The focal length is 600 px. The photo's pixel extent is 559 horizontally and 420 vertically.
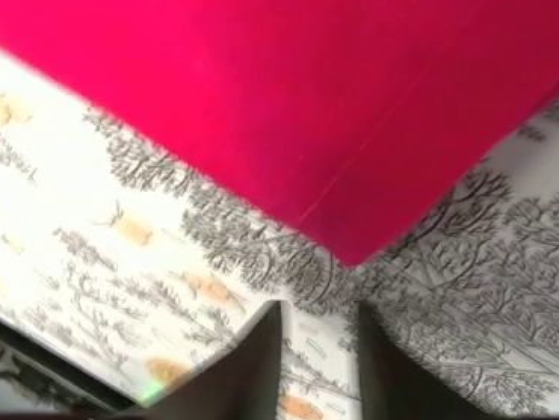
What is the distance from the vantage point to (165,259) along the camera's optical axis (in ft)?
0.57

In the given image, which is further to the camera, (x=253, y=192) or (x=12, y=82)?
(x=12, y=82)

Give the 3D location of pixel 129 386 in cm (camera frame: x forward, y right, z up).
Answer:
(28.8, -7.2, -8.5)

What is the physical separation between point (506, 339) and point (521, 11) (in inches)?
3.19

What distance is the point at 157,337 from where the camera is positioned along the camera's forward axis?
0.22 m

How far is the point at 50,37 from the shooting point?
11.9 cm

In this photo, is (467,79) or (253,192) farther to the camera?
(253,192)

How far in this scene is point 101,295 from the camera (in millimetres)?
217

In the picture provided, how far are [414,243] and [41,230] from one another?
0.428 feet

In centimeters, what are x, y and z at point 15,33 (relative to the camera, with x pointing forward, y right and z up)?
(12.2, -5.2, 3.5)

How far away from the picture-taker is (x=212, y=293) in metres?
0.18

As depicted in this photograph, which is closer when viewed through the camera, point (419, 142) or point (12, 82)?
point (419, 142)

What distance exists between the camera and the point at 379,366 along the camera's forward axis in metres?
0.13

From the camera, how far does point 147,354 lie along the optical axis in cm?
24.4

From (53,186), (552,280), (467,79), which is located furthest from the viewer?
(53,186)

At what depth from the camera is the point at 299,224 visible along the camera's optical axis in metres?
0.12

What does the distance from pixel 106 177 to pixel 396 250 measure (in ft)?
0.26

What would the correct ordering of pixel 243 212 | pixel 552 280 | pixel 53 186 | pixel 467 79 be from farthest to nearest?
pixel 53 186 > pixel 243 212 > pixel 552 280 > pixel 467 79

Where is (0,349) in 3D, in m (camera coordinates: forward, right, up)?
(0.327, -0.150, -0.076)

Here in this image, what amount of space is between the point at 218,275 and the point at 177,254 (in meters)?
0.01

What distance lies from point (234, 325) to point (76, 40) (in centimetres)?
6.4

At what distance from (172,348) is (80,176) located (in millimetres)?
89

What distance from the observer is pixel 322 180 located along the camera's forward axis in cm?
11.1
